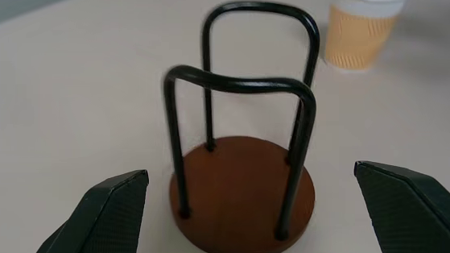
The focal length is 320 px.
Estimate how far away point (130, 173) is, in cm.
10.0
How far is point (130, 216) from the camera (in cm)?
8.8
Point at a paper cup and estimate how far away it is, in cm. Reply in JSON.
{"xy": [368, 3], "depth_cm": 29.6}
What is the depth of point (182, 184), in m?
0.18
